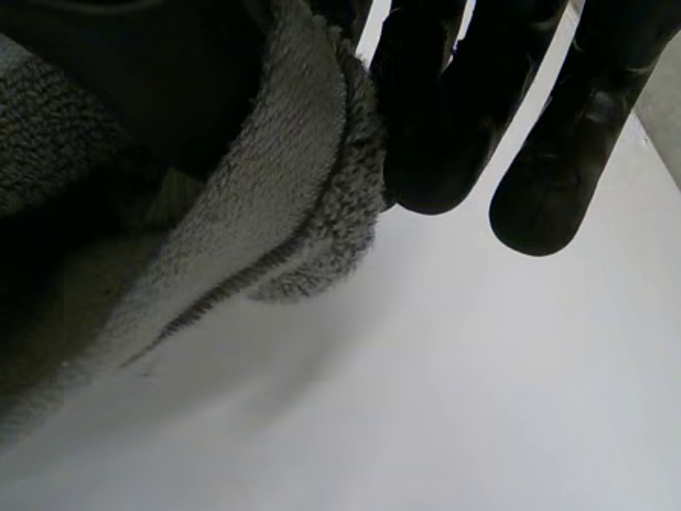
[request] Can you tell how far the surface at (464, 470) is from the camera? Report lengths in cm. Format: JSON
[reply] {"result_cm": 23.1}
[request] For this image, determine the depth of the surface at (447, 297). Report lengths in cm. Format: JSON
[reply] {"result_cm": 26.7}
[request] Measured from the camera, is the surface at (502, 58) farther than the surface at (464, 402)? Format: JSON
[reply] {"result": false}
